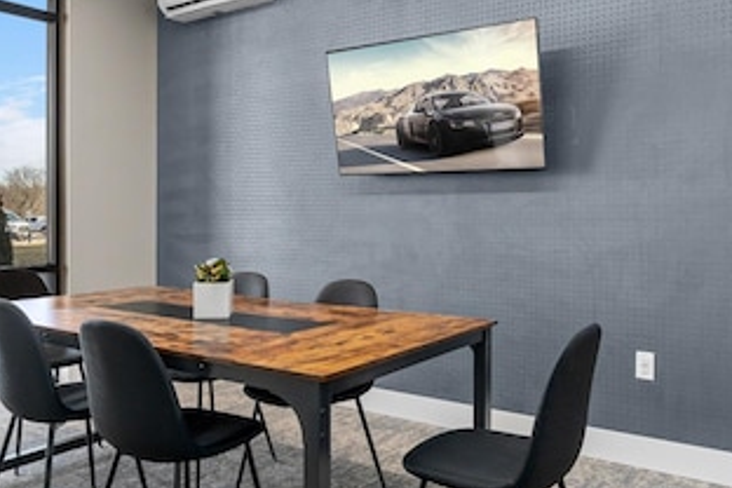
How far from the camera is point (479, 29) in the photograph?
3.58 metres

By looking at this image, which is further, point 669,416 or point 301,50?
point 301,50

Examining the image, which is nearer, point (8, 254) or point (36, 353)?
point (36, 353)

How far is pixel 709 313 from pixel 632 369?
45 centimetres

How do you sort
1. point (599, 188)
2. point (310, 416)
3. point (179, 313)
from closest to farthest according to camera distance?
point (310, 416)
point (179, 313)
point (599, 188)

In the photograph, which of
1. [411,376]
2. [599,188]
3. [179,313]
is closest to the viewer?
[179,313]

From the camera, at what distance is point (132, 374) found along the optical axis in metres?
2.10

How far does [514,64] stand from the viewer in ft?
11.5

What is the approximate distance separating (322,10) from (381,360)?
3.08 metres

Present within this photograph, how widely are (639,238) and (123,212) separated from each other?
3.66 metres

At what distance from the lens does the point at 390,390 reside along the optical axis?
434 centimetres

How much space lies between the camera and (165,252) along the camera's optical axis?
555 cm

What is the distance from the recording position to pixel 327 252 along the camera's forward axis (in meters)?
4.60

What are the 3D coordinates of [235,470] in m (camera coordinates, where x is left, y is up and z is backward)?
(0.60, -1.04, -3.36)

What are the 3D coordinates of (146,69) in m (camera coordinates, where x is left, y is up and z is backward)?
(1.68, 1.35, -5.46)

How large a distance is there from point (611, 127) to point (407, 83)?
1.11 meters

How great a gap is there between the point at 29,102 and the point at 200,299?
2883 mm

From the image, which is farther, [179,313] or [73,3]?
[73,3]

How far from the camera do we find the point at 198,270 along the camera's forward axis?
9.58 feet

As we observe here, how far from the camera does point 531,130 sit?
358 centimetres

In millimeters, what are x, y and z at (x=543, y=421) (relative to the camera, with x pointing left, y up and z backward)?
(-449, -446, -1836)

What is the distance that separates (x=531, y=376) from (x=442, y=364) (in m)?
0.54

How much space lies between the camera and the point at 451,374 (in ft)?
13.5
